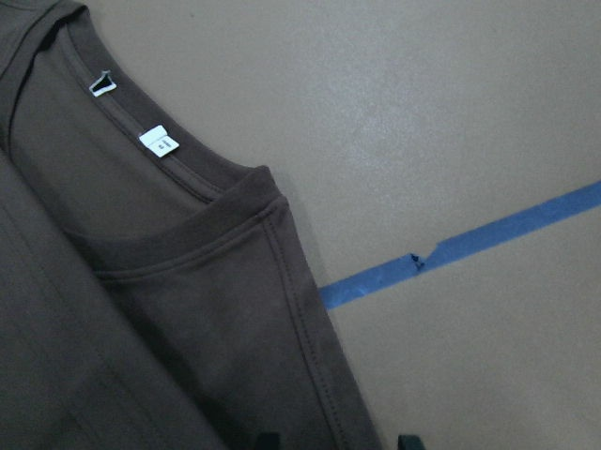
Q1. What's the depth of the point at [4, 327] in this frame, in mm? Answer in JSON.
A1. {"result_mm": 198}

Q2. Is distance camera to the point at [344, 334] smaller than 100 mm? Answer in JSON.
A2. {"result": false}

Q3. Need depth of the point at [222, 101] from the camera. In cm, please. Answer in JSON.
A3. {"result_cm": 23.2}

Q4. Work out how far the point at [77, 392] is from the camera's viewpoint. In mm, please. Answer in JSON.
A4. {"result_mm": 182}

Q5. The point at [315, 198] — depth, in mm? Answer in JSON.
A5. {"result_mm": 203}

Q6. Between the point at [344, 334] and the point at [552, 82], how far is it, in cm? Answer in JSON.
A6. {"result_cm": 15.8}

